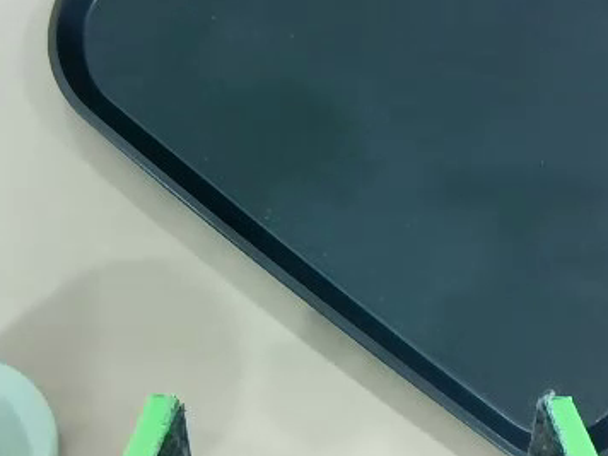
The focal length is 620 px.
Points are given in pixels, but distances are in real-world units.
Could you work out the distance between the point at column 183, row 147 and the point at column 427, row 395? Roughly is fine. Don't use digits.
One hundred fifty-two millimetres

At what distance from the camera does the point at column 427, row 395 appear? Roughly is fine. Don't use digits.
Two hundred sixty-four millimetres

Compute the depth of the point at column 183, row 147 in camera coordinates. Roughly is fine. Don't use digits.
Two hundred sixty-four millimetres

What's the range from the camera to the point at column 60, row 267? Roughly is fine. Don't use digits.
Two hundred fifty-three millimetres

